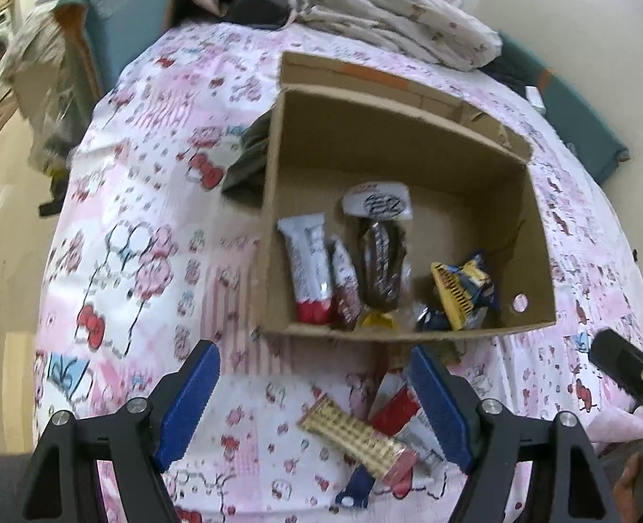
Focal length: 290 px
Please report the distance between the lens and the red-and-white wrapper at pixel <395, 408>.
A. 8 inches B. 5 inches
A
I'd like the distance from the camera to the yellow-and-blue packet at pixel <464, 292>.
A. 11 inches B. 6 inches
A
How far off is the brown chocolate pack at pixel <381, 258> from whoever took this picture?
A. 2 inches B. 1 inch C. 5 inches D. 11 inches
D
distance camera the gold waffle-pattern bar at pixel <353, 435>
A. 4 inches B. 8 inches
B
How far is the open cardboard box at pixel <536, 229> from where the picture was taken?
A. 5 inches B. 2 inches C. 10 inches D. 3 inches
C
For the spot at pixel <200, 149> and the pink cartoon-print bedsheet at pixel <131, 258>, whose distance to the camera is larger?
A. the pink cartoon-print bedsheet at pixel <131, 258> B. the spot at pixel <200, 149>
B
